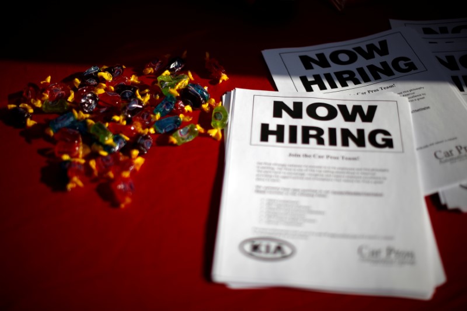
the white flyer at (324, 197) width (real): 24 centimetres
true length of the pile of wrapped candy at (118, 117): 24 centimetres
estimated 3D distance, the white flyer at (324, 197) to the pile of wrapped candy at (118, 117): 25 centimetres
